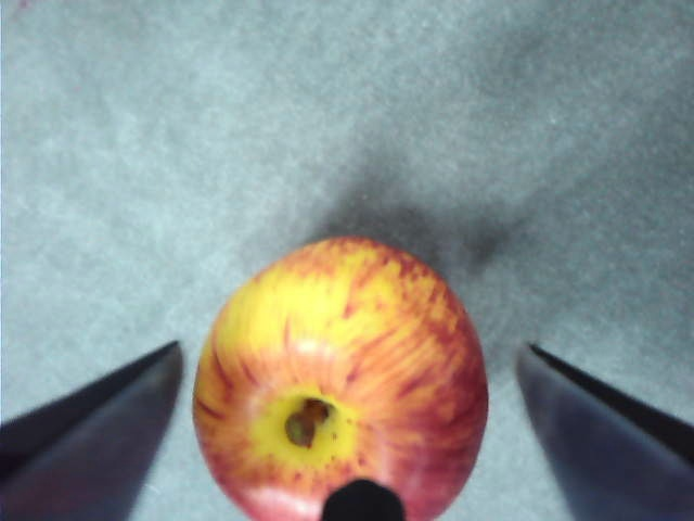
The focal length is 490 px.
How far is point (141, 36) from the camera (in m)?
0.16
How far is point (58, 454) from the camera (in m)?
0.08
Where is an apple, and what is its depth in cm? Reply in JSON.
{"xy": [341, 368], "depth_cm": 10.0}
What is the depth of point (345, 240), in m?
0.12
